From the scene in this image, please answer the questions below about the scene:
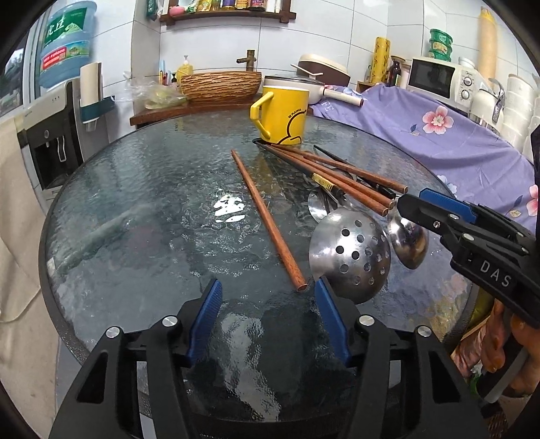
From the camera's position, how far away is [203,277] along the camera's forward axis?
0.450 feet

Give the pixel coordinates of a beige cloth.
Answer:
(14, 220)

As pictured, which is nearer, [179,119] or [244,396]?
[244,396]

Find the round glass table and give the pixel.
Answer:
(142, 203)

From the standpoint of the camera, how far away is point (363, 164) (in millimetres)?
323

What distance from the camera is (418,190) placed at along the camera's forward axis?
0.280 m

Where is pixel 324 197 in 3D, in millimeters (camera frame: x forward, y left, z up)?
(183, -50, 28)

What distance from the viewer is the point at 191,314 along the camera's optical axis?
80 millimetres

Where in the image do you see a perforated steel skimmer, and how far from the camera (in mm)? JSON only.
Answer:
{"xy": [351, 253], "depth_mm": 119}

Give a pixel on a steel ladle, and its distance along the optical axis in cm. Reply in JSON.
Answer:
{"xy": [408, 241], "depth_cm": 14.7}

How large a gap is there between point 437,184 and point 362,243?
366 mm

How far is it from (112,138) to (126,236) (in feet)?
3.065

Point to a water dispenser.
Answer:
(51, 135)

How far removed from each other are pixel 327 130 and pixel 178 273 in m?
0.496

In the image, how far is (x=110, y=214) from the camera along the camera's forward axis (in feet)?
0.589

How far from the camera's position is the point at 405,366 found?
0.054m

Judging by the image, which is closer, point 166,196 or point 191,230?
point 191,230

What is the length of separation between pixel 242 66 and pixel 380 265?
1.286 metres

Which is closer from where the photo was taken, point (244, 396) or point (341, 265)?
point (244, 396)

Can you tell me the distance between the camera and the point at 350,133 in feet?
1.619

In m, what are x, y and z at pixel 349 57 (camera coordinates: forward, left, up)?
(0.948, -0.525, 1.122)

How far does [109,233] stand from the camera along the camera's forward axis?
158mm

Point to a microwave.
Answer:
[439,79]
